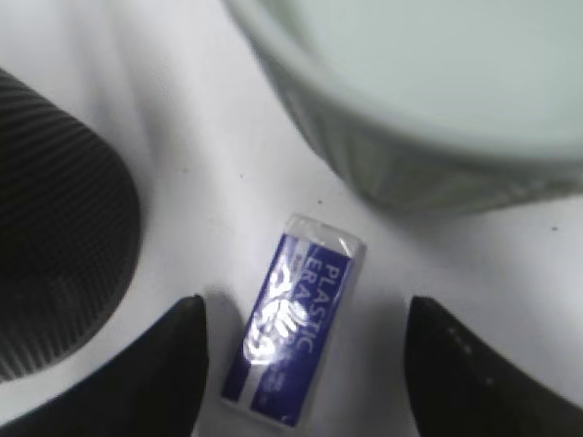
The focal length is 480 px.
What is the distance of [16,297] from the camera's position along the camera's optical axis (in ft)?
0.29

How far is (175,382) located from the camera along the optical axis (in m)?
0.10

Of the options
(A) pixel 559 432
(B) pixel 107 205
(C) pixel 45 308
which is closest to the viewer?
(A) pixel 559 432

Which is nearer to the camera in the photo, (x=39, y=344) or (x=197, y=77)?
(x=39, y=344)

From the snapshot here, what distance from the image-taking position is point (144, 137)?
141 millimetres

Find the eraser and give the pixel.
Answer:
(294, 336)

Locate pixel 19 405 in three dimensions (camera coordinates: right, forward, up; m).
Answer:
(-0.072, 0.131, -0.050)

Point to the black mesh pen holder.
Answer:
[40, 231]

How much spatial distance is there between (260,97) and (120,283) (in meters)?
0.07

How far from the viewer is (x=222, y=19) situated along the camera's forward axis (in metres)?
0.15

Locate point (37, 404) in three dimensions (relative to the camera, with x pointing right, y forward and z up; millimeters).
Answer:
(-68, 131, -49)

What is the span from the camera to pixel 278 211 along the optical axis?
0.443ft

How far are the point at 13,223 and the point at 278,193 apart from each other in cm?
6.9

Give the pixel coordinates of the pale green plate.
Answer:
(421, 173)

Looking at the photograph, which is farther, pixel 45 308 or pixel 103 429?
pixel 45 308

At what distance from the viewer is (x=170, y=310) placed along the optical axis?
10.9 cm

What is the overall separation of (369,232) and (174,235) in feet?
0.18

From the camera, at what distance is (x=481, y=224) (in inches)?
5.13

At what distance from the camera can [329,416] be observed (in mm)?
126

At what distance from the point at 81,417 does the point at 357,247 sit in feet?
0.26
